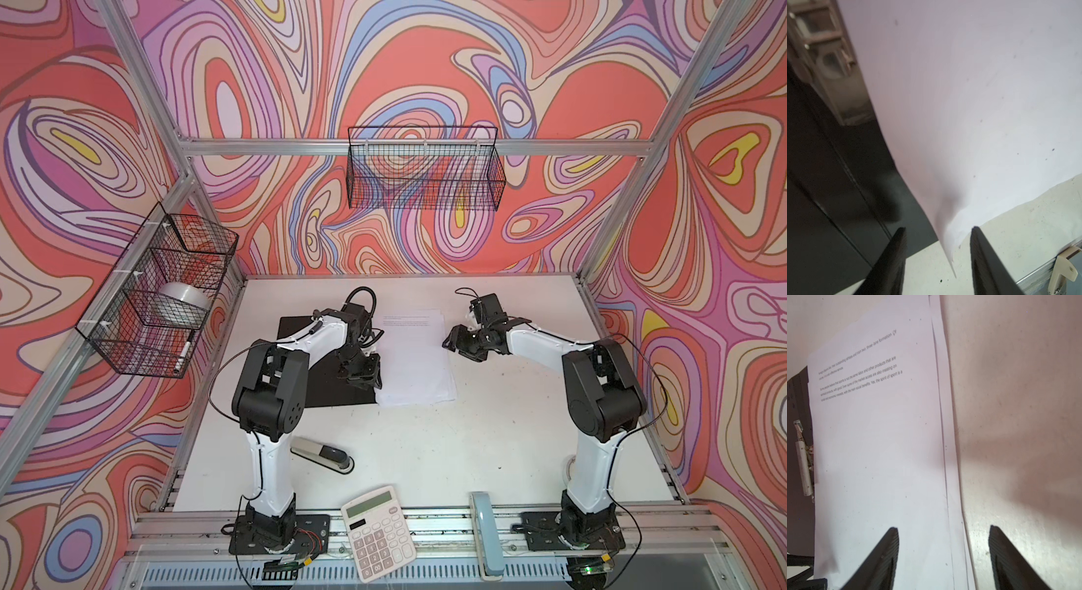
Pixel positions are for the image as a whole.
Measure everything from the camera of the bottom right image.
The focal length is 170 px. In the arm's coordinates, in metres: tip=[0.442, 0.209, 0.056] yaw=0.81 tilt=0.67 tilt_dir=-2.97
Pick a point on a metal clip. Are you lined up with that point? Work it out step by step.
Metal clip: at (803, 464)
Going straight down, the gripper lands at: (967, 508)
Offset right in the picture ≈ -0.228 m
Offset up in the picture ≈ 0.011 m
Picture right, in the arm's axes = (cos(yaw), sin(yaw)) = (cos(0.81), sin(0.81)) = (0.689, 0.724)
Picture up, in the arm's axes = (-sin(yaw), cos(yaw)) = (-0.724, 0.689)
Move = offset right × picture right + offset up × picture up = -0.228 × (0.689, 0.724) + 0.011 × (-0.724, 0.689) = (-0.165, -0.157) m
New position = tip + move = (0.442, 0.209) + (-0.165, -0.157) = (0.277, 0.052) m
Distance to move = √((-0.165)² + (-0.157)²) = 0.228 m
Lined up (within 0.02 m)? 0.228 ≥ 0.02, so no
